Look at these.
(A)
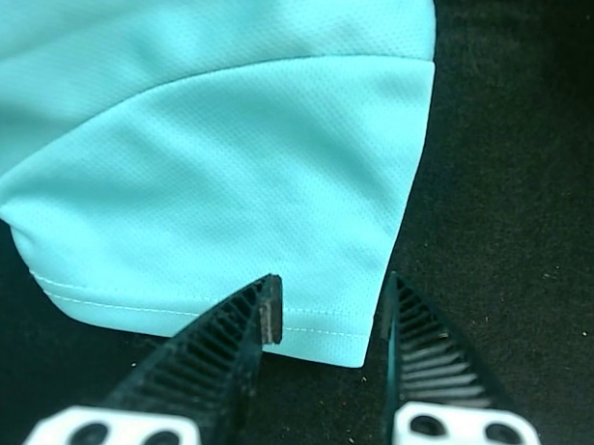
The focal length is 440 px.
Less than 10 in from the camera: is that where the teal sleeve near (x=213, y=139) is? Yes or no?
Yes

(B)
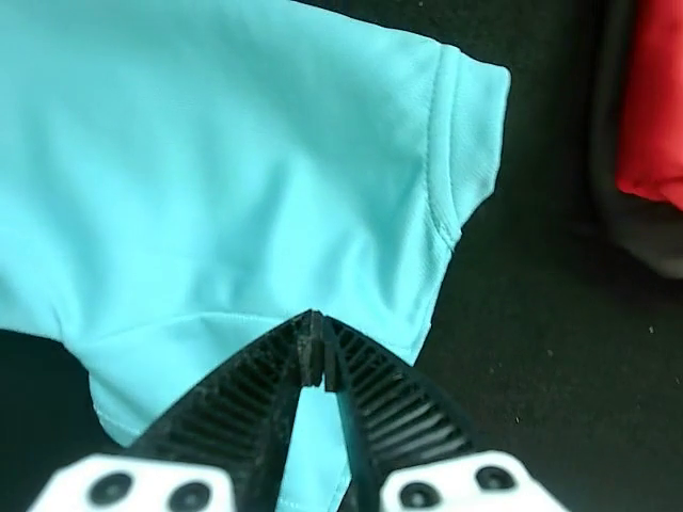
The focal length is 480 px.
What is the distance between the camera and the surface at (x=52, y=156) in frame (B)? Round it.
7 in

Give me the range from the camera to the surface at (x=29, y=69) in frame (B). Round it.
7 in

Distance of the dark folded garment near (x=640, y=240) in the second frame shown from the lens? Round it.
8 in

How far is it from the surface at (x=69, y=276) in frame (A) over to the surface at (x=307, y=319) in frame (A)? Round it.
3 in

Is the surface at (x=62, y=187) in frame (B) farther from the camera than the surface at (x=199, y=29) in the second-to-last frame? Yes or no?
Yes

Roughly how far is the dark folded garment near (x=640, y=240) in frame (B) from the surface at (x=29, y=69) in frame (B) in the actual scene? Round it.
10 in

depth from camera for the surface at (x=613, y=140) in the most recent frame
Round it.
8 in

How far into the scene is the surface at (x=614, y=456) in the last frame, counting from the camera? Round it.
9 in

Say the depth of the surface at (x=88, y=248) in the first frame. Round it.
6 in

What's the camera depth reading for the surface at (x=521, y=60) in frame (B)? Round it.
9 in

